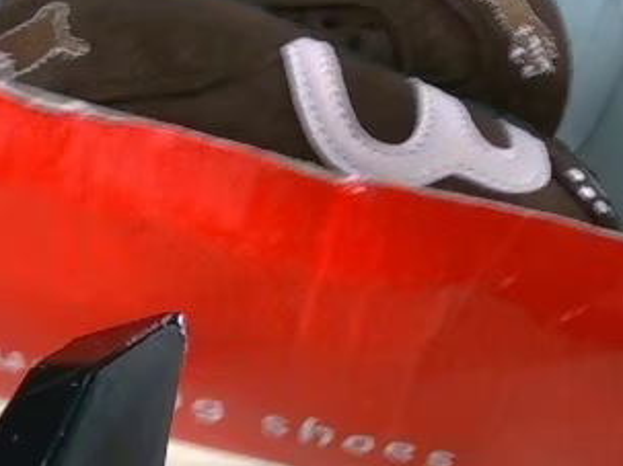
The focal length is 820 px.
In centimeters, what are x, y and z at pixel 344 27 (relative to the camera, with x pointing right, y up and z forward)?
(0.9, 5.3, 21.4)

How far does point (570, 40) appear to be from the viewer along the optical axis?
0.819 ft

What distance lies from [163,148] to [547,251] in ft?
0.202

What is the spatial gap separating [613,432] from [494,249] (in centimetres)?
5.1

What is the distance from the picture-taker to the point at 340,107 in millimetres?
177

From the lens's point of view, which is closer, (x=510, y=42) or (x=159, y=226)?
(x=159, y=226)

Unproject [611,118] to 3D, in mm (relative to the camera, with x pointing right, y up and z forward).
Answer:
(95, 37, 252)

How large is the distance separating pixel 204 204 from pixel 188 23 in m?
0.063

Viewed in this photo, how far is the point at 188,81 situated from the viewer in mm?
176

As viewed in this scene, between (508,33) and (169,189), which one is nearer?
(169,189)

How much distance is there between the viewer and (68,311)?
0.152 m

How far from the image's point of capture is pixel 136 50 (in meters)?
0.177

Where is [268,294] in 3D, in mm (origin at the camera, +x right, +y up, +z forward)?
(-7, -11, 142)

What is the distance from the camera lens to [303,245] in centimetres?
13.4

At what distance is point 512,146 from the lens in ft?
0.586

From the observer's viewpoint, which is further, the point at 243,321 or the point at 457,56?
the point at 457,56

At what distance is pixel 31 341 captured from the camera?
159 millimetres

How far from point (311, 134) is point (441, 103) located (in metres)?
0.032

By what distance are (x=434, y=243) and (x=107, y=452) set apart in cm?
6.8

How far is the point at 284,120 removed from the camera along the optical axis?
0.174m
